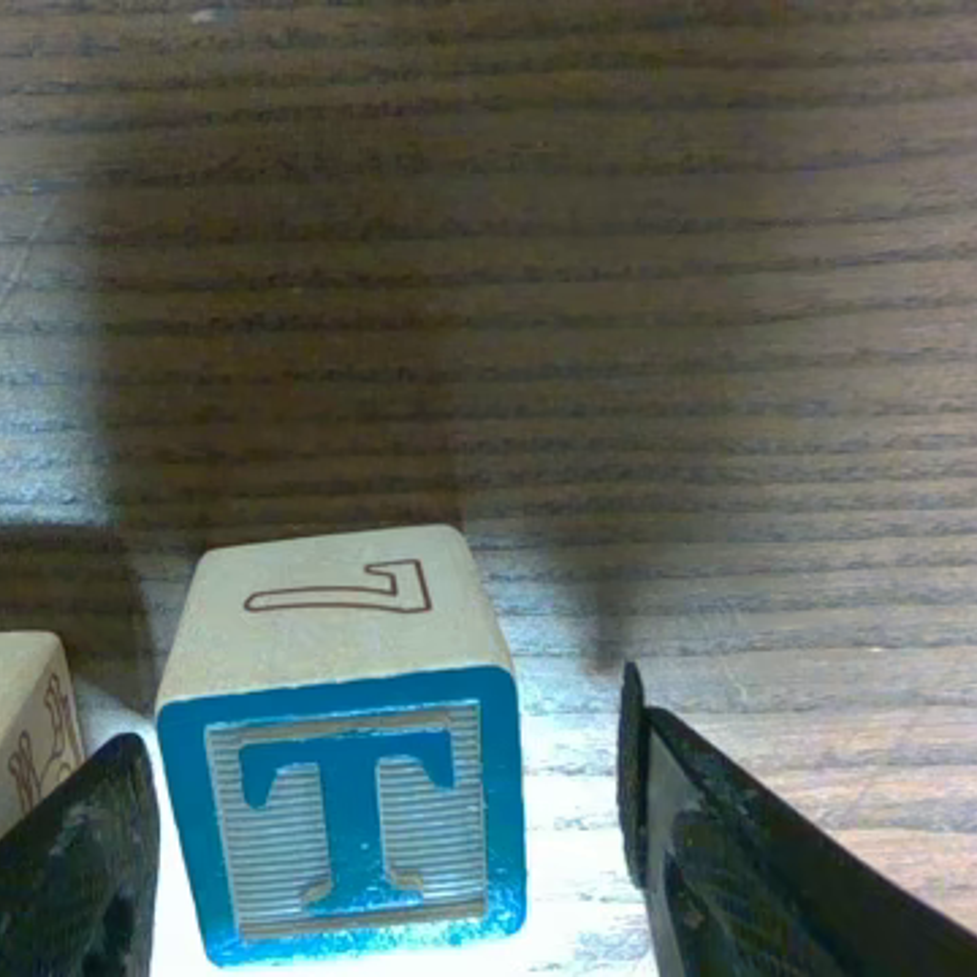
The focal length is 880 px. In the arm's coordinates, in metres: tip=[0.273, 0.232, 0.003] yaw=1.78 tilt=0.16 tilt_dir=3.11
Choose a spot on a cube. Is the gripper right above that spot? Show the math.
Cube: at (340, 693)
Going straight down, the gripper lands at: (369, 808)
Error right in the picture ≈ -0.004 m
Error up in the picture ≈ 0.021 m
Picture right, in the arm's axes = (cos(yaw), sin(yaw)) = (cos(1.78), sin(1.78)) = (-0.208, 0.978)
Picture up, in the arm's axes = (-sin(yaw), cos(yaw)) = (-0.978, -0.208)
Move = error right * picture right + error up * picture up = -0.004 * (-0.208, 0.978) + 0.021 * (-0.978, -0.208) = (-0.020, -0.008) m
Target = tip + move = (0.273, 0.232) + (-0.020, -0.008) = (0.253, 0.224) m
Distance to move = sqrt((-0.020)^2 + (-0.008)^2) = 0.022 m
Lined up (within 0.02 m)? 0.022 >= 0.02, so no
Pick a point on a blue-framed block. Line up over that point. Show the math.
Blue-framed block: at (346, 785)
Going straight down, the gripper lands at: (369, 808)
Error right in the picture ≈ -0.003 m
Error up in the picture ≈ 0.012 m
Picture right, in the arm's axes = (cos(yaw), sin(yaw)) = (cos(1.78), sin(1.78)) = (-0.208, 0.978)
Picture up, in the arm's axes = (-sin(yaw), cos(yaw)) = (-0.978, -0.208)
Move = error right * picture right + error up * picture up = -0.003 * (-0.208, 0.978) + 0.012 * (-0.978, -0.208) = (-0.011, -0.005) m
Target = tip + move = (0.273, 0.232) + (-0.011, -0.005) = (0.262, 0.227) m
Distance to move = sqrt((-0.011)^2 + (-0.005)^2) = 0.012 m
Already lined up (within 0.02 m)? 0.012 < 0.02, so yes
